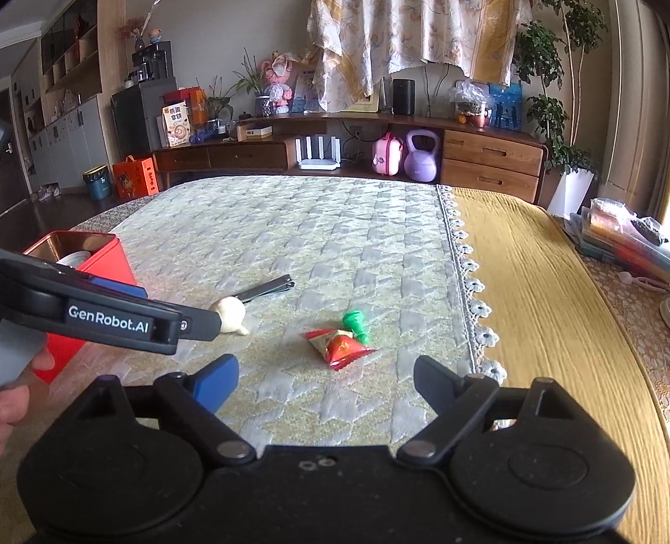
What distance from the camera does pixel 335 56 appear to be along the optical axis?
143.1cm

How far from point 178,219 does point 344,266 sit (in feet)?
0.94

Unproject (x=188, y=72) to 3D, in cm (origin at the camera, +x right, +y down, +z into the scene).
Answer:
(-110.8, -155.6, 188.3)

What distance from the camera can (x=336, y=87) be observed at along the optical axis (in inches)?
62.03

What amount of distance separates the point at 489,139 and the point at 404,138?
441 mm

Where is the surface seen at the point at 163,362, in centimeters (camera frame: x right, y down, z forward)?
(-13.1, 6.8, 21.0)

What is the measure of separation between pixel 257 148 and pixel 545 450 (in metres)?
1.90

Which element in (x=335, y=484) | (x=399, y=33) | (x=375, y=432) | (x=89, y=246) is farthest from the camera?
(x=399, y=33)

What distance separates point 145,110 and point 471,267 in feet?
8.06

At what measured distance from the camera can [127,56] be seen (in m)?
1.87

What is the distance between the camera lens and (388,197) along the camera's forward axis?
471 mm

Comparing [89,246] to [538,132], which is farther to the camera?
[538,132]

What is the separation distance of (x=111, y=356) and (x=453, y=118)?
1795 millimetres

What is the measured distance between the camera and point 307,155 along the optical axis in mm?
1797

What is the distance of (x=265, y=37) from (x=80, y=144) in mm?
2217

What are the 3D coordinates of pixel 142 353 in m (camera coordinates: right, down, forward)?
(-0.156, 0.065, 0.215)

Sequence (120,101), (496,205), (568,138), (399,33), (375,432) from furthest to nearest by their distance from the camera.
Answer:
1. (120,101)
2. (399,33)
3. (568,138)
4. (496,205)
5. (375,432)

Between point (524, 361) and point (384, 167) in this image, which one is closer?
point (524, 361)

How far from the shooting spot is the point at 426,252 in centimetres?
33.3

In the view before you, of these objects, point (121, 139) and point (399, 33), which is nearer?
point (399, 33)

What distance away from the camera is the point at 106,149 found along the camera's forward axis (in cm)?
212.8

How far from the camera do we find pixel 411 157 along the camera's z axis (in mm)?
1486

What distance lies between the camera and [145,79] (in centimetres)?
179.2
